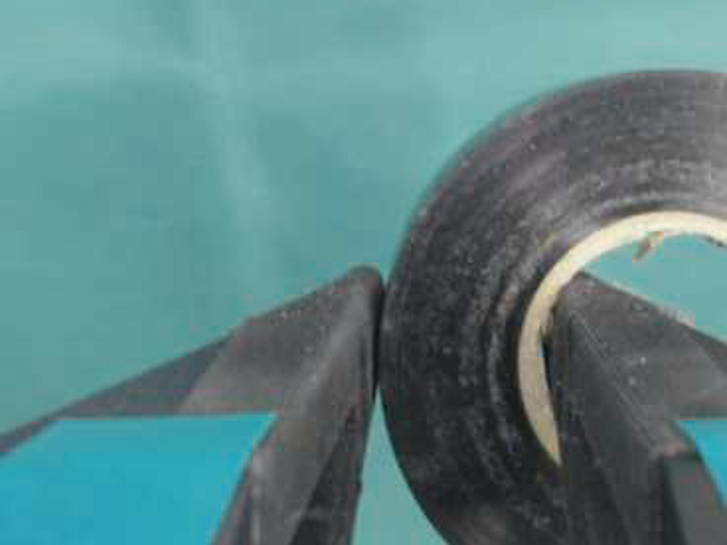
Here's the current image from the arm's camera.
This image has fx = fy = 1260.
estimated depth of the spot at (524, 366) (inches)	5.5
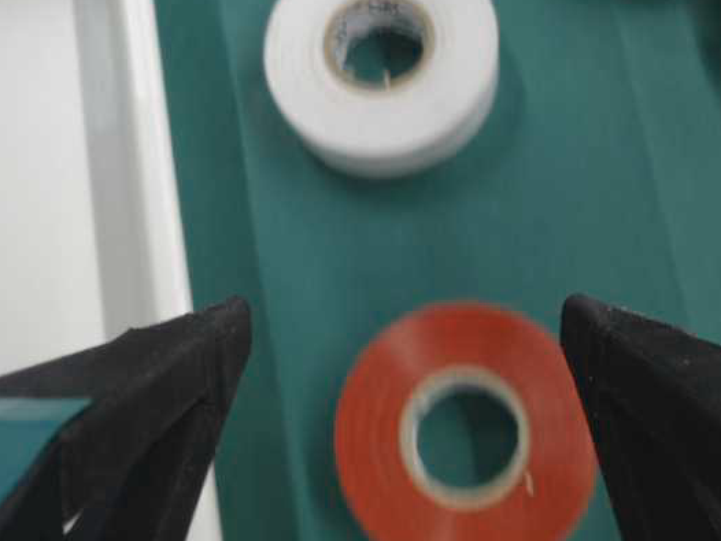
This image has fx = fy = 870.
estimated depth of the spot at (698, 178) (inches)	10.7
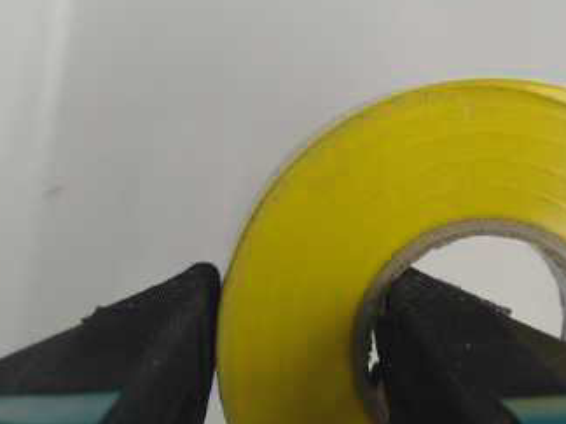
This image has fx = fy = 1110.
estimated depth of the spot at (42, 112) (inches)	10.0
